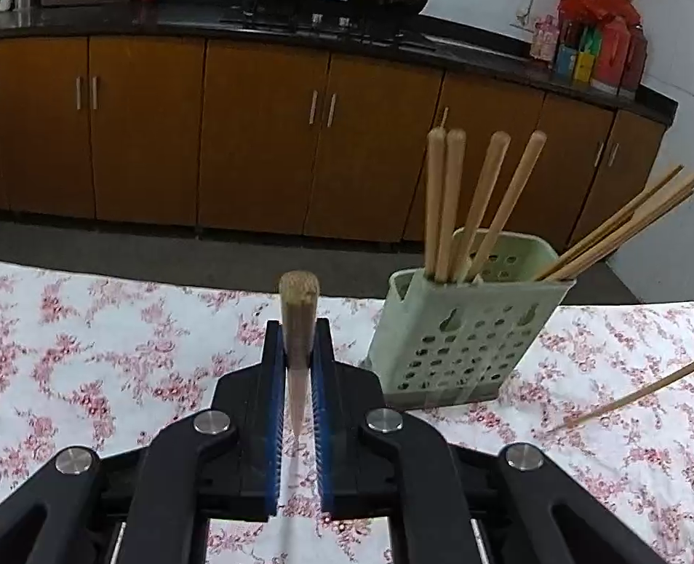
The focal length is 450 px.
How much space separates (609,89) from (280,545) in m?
2.11

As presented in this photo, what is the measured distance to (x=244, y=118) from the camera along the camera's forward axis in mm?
1315

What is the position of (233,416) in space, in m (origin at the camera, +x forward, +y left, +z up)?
(0.078, 0.020, -0.025)

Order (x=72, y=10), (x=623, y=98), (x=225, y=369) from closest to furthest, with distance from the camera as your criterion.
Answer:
(x=225, y=369)
(x=72, y=10)
(x=623, y=98)

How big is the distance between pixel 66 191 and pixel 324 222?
3.129ft

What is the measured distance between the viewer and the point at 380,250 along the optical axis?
1.76 m

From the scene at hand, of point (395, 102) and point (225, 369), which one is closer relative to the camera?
point (225, 369)

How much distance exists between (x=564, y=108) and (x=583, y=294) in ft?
2.59

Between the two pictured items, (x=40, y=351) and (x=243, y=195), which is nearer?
(x=40, y=351)

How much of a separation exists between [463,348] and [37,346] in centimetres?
35.8

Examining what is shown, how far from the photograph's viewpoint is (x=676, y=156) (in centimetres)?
155.7

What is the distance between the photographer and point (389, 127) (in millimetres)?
1419

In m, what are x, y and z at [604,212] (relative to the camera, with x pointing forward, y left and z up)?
(1.802, -1.192, 0.273)

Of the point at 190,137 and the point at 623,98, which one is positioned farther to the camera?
the point at 623,98

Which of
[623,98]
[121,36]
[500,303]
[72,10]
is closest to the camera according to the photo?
[500,303]

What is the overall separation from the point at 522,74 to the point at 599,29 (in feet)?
2.31

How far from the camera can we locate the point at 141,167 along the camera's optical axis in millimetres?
1354

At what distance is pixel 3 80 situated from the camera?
41.11 inches

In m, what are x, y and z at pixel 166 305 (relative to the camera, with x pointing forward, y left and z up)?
(0.404, 0.170, -0.025)

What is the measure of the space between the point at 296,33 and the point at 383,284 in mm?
897

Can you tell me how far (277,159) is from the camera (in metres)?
1.43

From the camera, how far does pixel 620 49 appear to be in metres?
1.51

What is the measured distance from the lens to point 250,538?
258 millimetres
